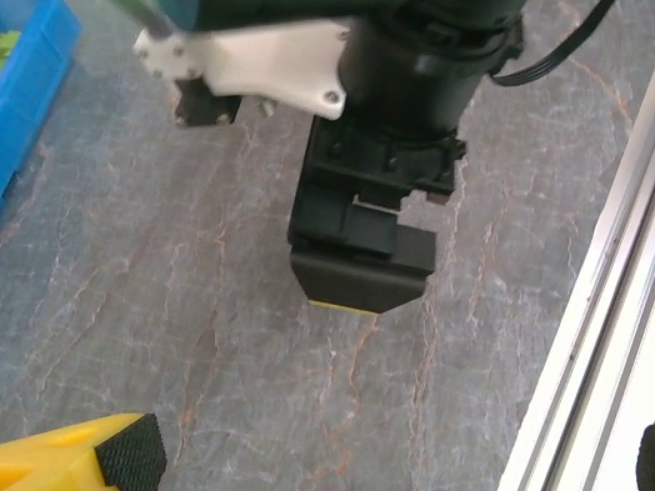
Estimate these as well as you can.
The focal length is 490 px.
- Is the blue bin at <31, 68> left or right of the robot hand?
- Left, that's it.
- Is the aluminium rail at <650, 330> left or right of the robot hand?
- Right, that's it.
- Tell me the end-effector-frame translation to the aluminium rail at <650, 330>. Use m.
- The gripper should go 0.162 m right, 0.109 m down and 0.197 m forward.
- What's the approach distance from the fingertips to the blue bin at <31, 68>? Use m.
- That'd be 0.330 m.
